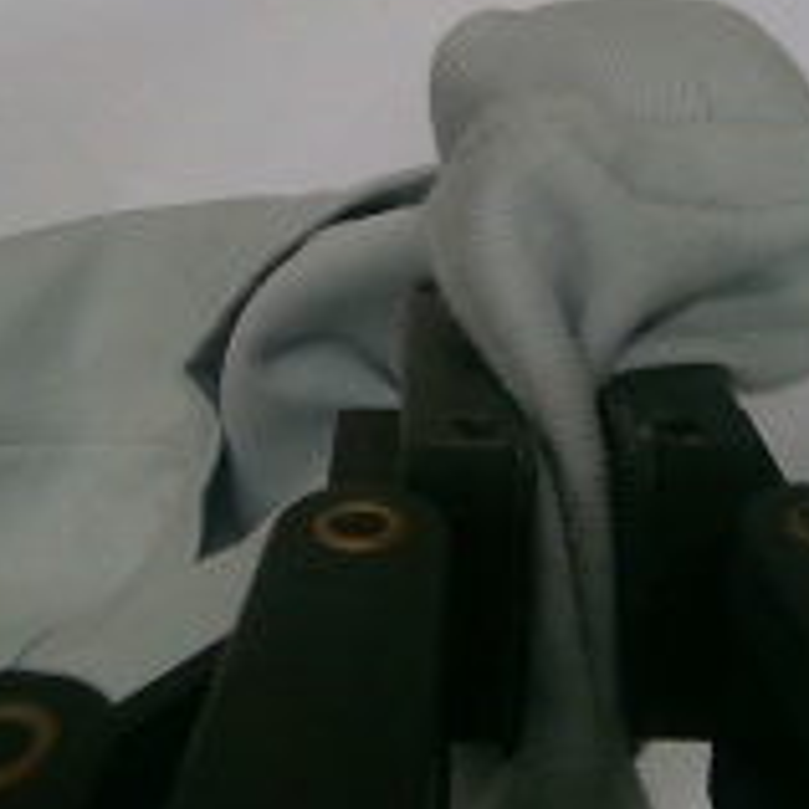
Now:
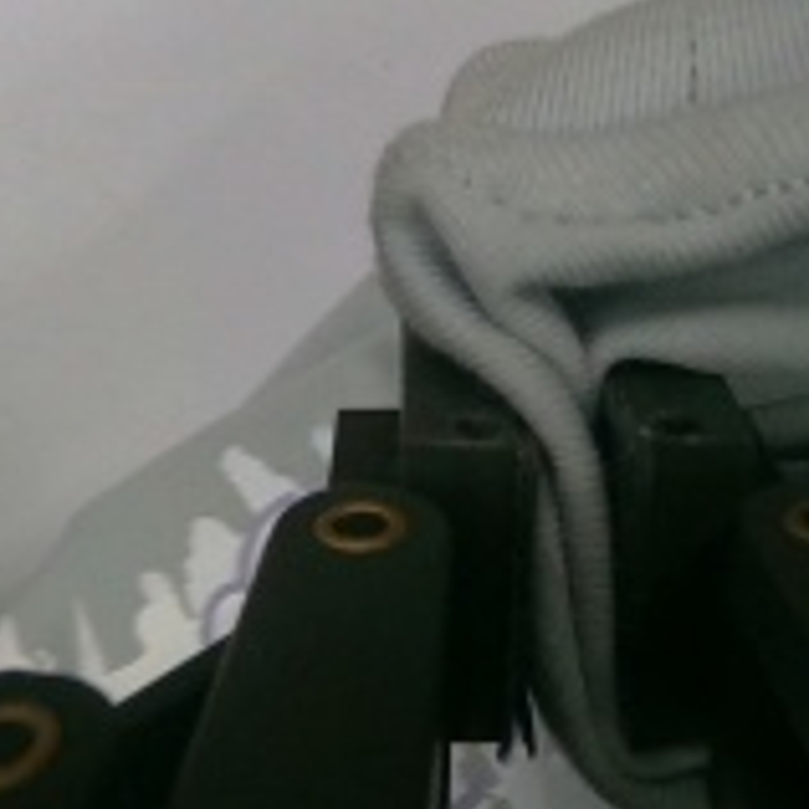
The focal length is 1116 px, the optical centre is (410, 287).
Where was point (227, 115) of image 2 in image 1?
[205, 64]
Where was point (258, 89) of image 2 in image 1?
[239, 35]
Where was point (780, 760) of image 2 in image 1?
on the gripper
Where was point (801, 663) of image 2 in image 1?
on the gripper
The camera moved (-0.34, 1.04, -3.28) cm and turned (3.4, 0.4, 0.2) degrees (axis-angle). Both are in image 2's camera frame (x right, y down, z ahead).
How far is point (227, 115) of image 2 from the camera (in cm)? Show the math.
Match in image 1: (205, 64)
Lens distortion: small
With the camera's turn undone = (205, 64) rotated by (-3.4, -0.4, -0.2) degrees = (198, 133)
Parallax in x = 198 − 227 = -29 px
Pixels from centre = 198 − 410 = -212 px
Depth = (focal length × move right − pixels from centre × move ahead) ÷ parallax = (1116 × (-0.34) − (-212) × (-3.28)) ÷ (-29) = (-379.44 − 695.36) ÷ (-29) = -1074.8 ÷ (-29) = 37.1 cm
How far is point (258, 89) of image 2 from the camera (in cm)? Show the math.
Match in image 1: (239, 35)
Lens distortion: small
With the camera's turn undone = (239, 35) rotated by (-3.4, -0.4, -0.2) degrees = (232, 104)
Parallax in x = 232 − 258 = -26 px
Pixels from centre = 232 − 410 = -178 px
Depth = (focal length × move right − pixels from centre × move ahead) ÷ parallax = (1116 × (-0.34) − (-178) × (-3.28)) ÷ (-26) = (-379.44 − 583.84) ÷ (-26) = -963.28 ÷ (-26) = 37.0 cm
